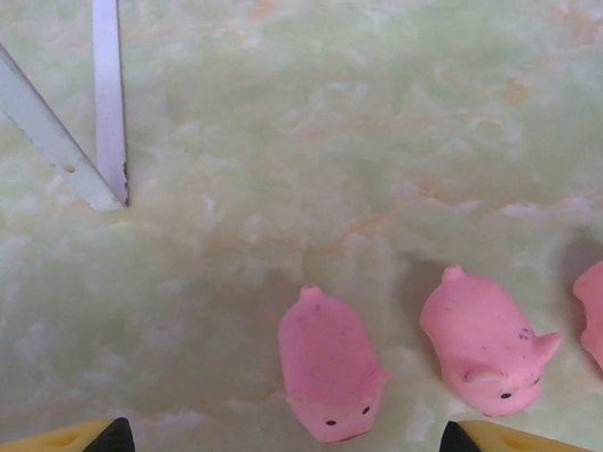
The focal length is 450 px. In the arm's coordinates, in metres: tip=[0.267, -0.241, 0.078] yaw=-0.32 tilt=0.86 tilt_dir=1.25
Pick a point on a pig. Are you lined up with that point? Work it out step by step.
Pig: pixel (331, 366)
Spot straight below the gripper: (287, 423)
Gap right in the picture ≈ 0.014 m
Gap up in the picture ≈ 0.016 m
Picture right, in the arm's axes = (cos(yaw), sin(yaw)) = (cos(-0.32), sin(-0.32)) = (0.949, -0.315)
Picture up, in the arm's axes = (-sin(yaw), cos(yaw)) = (0.315, 0.949)
Move = gap right · picture right + gap up · picture up = 0.014 · (0.949, -0.315) + 0.016 · (0.315, 0.949) = (0.018, 0.011) m
Target = tip + move = (0.267, -0.241) + (0.018, 0.011) = (0.285, -0.230) m
Distance to move = √(0.018² + 0.011²) = 0.021 m
Lined up (within 0.02 m)? 0.021 ≥ 0.02, so no
